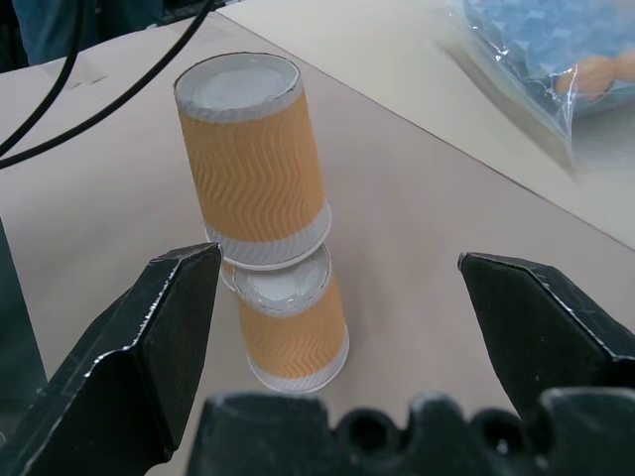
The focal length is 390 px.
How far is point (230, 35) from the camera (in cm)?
60.9
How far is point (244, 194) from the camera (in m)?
0.16
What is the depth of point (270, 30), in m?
0.62
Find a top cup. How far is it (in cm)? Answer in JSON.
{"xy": [254, 158], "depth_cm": 14.8}
